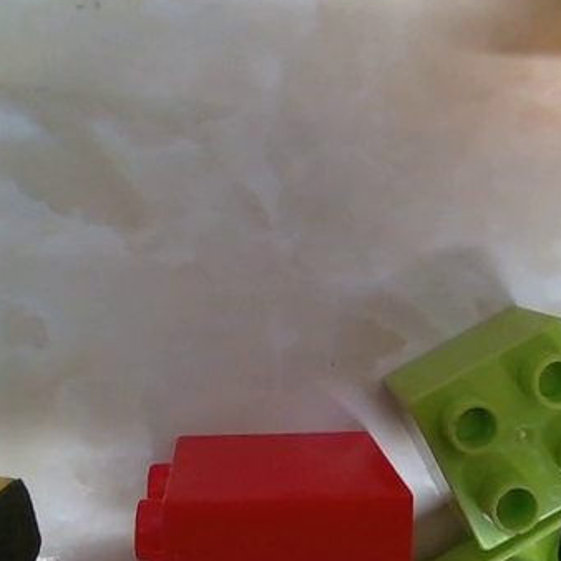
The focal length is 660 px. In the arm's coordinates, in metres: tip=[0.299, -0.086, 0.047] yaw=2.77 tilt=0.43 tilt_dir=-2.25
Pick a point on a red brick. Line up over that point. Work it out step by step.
Red brick: at (278, 536)
Spot straight below the gripper: (292, 502)
Gap right in the image: about -0.002 m
Gap up in the image: about -0.005 m
Image right, in the arm's axes = (cos(yaw), sin(yaw)) = (cos(2.77), sin(2.77)) = (-0.932, 0.363)
Image up, in the arm's axes = (-sin(yaw), cos(yaw)) = (-0.363, -0.932)
Move = gap right * image right + gap up * image up = -0.002 * (-0.932, 0.363) + (-0.005) * (-0.363, -0.932) = (0.004, 0.004) m
Target = tip + move = (0.299, -0.086) + (0.004, 0.004) = (0.303, -0.082) m
Length of the move = sqrt(0.004^2 + 0.004^2) = 0.006 m
Lined up already (within 0.02 m)? 0.006 < 0.02, so yes
